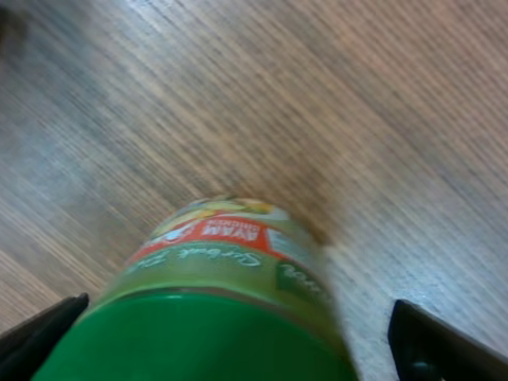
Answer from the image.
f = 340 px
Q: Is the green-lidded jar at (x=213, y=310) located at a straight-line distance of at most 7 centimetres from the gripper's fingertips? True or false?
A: True
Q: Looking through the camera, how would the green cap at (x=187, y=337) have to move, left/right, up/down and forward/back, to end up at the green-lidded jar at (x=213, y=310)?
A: 0.4 centimetres right, 0.3 centimetres up, 0.3 centimetres forward
